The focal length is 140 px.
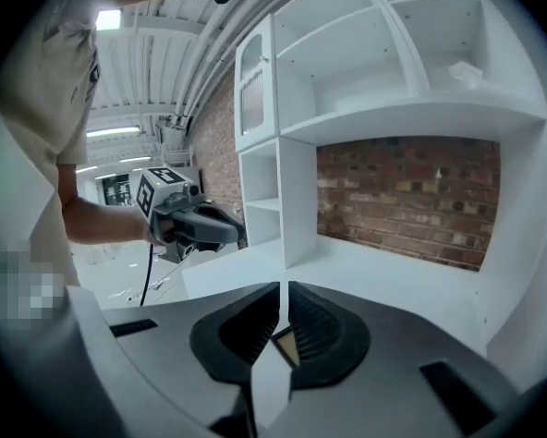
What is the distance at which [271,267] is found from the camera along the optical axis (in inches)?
23.27

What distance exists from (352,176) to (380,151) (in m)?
0.16

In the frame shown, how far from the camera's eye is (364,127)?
1.069ft

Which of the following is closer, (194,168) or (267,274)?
(267,274)

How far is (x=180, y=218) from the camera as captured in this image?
18.5 centimetres

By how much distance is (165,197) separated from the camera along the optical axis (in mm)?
196

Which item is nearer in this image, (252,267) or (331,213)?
(252,267)

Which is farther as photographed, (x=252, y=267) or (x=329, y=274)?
(x=252, y=267)

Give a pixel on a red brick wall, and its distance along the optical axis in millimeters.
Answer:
[409, 211], 415 millimeters

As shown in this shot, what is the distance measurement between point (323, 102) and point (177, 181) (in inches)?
26.97

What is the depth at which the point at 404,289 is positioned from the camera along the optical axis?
340 mm

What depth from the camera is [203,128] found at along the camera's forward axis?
2.04m

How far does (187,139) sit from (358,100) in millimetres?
4178

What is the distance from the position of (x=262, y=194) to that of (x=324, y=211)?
350 millimetres

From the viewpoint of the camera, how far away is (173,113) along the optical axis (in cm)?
221.6

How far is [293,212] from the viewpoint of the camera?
547 millimetres

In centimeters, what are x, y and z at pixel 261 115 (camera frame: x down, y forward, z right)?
(-40.6, 47.6, -5.0)

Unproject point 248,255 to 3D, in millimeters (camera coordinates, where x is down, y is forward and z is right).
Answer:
(185, 701, -129)
